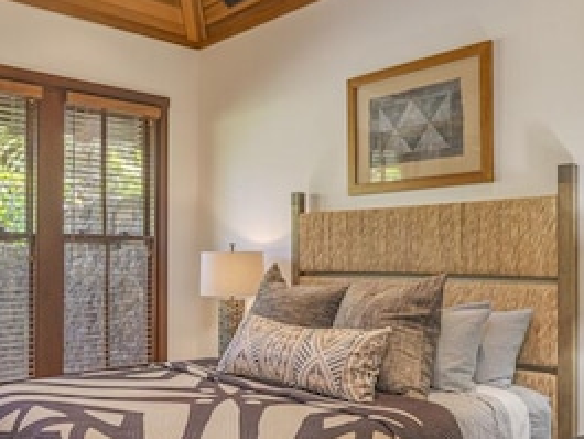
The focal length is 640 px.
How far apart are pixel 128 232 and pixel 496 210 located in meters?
2.58

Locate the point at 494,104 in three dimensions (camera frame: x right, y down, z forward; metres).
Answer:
(0.98, -0.56, 3.29)

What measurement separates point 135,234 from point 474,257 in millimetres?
2468

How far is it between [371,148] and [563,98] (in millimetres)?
1050

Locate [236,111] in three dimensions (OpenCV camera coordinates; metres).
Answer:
(-0.43, -0.78, 4.68)

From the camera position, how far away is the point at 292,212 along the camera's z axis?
4150 millimetres

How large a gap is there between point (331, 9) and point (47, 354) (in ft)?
9.32

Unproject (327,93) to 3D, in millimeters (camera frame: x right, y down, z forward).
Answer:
(197, -775, 4041)

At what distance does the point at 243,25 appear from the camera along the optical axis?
461 cm

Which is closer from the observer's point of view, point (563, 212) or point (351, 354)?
point (351, 354)

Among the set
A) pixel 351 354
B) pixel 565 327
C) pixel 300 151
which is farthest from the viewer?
pixel 300 151

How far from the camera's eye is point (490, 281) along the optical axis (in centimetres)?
317

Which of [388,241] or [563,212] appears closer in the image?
[563,212]

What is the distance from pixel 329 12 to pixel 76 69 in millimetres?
1724

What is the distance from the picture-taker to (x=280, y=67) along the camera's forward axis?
436cm

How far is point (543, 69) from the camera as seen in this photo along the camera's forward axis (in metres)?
3.13

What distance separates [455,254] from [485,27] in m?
1.14

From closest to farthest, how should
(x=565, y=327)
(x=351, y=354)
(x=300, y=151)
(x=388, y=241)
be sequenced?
(x=351, y=354), (x=565, y=327), (x=388, y=241), (x=300, y=151)

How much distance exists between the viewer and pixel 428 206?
343 cm

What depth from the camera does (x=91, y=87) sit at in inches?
169

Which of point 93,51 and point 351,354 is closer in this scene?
point 351,354

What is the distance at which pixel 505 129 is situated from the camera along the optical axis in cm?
324

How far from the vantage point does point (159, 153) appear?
473cm
